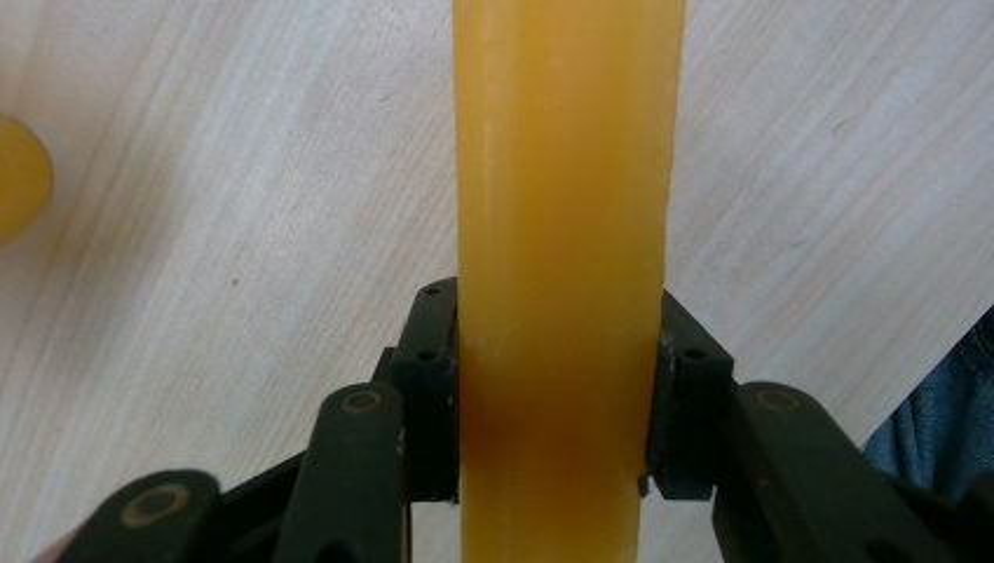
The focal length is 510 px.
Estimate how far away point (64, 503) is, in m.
0.16
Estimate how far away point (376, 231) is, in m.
0.14
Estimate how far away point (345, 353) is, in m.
0.15
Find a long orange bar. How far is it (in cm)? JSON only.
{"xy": [568, 64], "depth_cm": 6.6}
